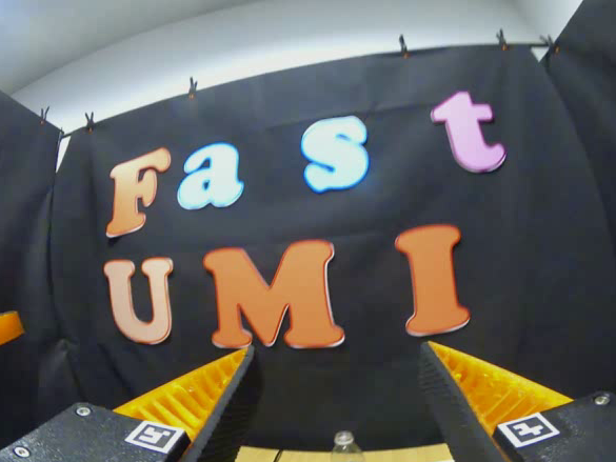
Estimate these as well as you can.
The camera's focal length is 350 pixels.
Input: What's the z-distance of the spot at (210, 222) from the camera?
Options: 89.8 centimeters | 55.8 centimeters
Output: 89.8 centimeters
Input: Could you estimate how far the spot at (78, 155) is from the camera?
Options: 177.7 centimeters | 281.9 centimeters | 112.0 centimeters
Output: 112.0 centimeters
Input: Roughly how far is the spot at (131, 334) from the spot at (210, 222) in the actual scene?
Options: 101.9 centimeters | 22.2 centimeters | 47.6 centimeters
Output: 47.6 centimeters
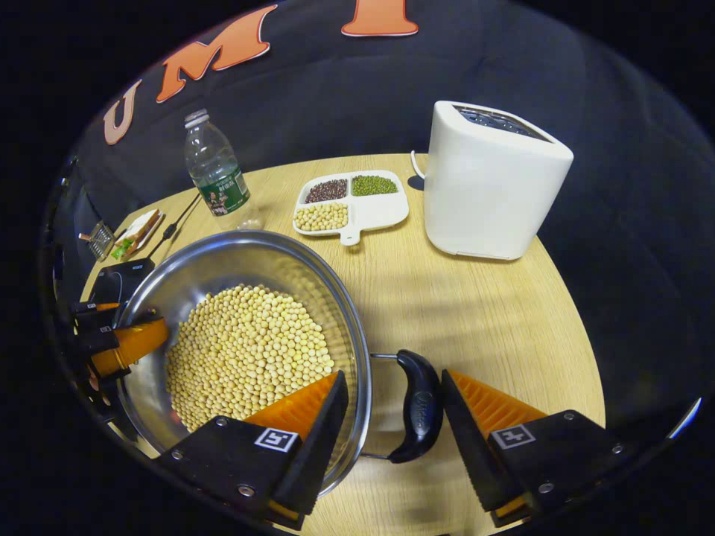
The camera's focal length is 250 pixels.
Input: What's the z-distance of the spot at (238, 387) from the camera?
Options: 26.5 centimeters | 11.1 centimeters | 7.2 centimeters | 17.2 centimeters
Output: 17.2 centimeters
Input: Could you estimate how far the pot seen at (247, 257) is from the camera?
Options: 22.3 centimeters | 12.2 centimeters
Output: 22.3 centimeters
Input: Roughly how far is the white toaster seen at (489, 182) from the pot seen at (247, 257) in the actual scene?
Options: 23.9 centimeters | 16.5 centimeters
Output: 23.9 centimeters
